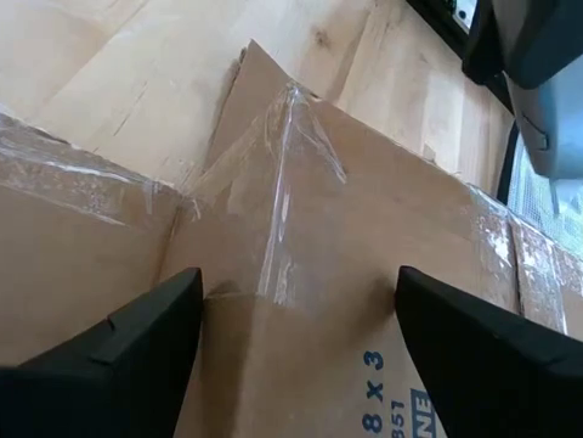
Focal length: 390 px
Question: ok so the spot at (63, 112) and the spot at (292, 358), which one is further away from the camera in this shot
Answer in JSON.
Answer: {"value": "spot at (63, 112)"}

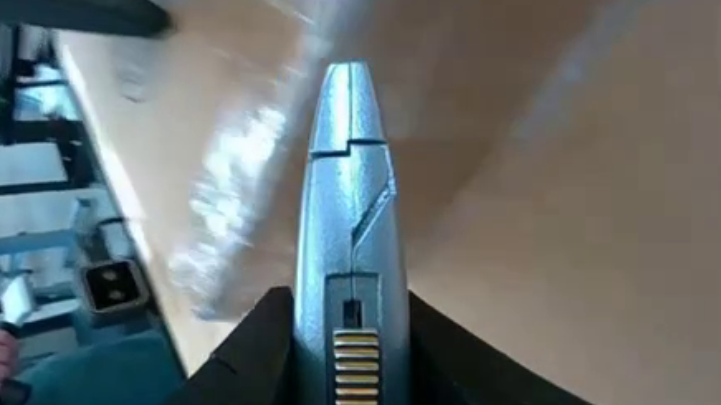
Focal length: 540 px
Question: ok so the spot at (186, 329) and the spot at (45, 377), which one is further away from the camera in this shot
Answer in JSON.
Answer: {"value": "spot at (45, 377)"}

